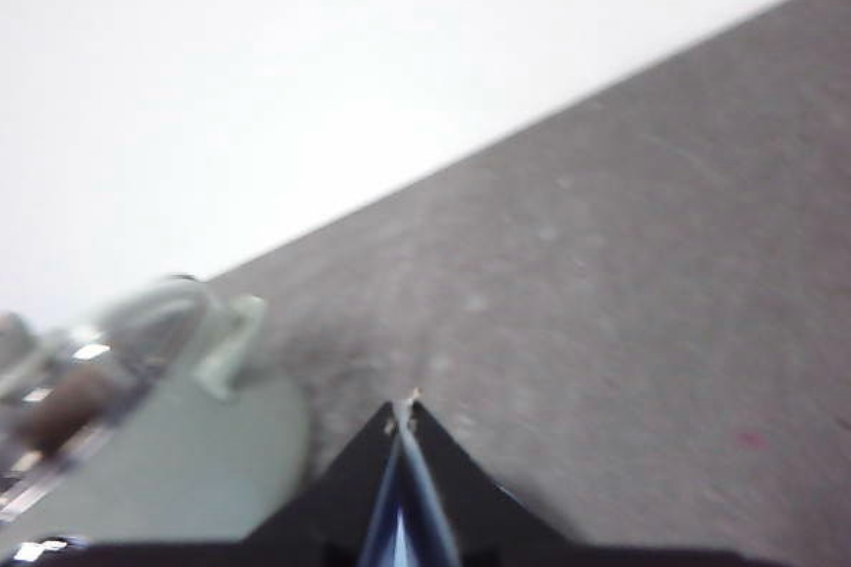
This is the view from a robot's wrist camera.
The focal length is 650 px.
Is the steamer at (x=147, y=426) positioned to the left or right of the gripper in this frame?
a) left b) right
a) left
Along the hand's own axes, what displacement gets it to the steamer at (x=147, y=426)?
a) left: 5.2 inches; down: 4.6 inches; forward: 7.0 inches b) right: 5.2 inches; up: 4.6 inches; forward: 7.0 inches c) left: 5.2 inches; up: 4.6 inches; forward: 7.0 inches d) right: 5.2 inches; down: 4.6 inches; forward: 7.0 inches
a) left: 5.2 inches; down: 4.6 inches; forward: 7.0 inches
